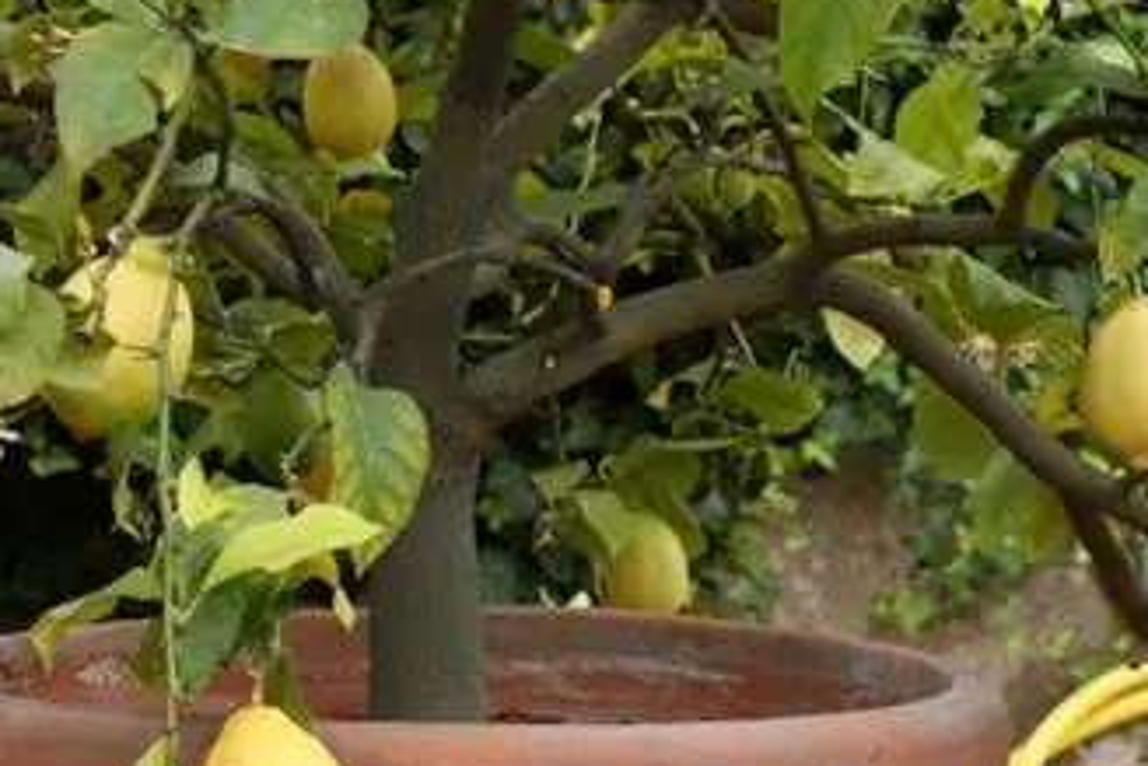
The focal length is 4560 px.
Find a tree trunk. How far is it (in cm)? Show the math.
Position in the image: (428, 606)
Edges: (414, 718), (449, 459)
Size in pixels = √((449 − 414)² + (718 − 459)²) = 261 px
Real size ≈ 12.5 cm
Distance = focal length × real size / size in pixels = 4560 × 12.5 / 261 = 218.4 cm
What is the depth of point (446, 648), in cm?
218.0
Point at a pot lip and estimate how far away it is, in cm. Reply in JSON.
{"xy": [586, 732], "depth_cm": 194.3}
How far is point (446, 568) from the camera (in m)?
2.184
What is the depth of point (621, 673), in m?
2.438
